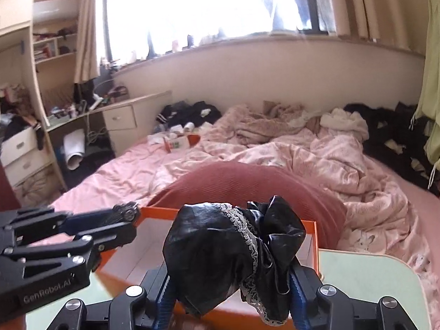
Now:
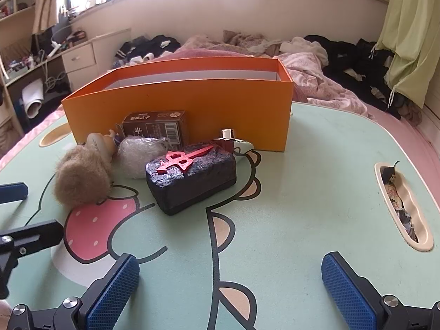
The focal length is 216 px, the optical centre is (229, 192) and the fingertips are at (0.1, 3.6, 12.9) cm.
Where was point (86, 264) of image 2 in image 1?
out of view
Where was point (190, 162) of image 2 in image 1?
out of view
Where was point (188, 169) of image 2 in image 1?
out of view
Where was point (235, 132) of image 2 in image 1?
out of view
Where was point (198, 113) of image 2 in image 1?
[221, 325]
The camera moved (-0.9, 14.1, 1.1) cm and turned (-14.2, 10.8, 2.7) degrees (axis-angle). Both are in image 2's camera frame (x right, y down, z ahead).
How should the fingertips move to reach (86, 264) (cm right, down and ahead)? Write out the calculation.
Match in image 1: out of view, so can't triangulate
Estimated depth ≈ 11.1 cm
Right of the camera ≈ -9.2 cm
Down from the camera ≈ 4.7 cm
From the fingertips = (right, down, depth) - fingertips = (-9.2, 4.7, 11.1) - (0.1, 3.6, 12.9) = (-9.3, 1.1, -1.8) cm
If I closed now, would that point be between the fingertips? no
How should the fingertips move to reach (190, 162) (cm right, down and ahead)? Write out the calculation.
Match in image 1: out of view, so can't triangulate
Estimated depth ≈ 13.7 cm
Right of the camera = (x - centre x) · depth / focal length = (190 - 229) · 13.7 / 216 = -2.5 cm
Down from the camera = (y - centre y) · depth / focal length = (162 - 192) · 13.7 / 216 = -1.9 cm
From the fingertips = (right, down, depth) - fingertips = (-2.5, -1.9, 13.7) - (0.1, 3.6, 12.9) = (-2.6, -5.5, 0.8) cm
If I closed now, would that point be between the fingertips? no
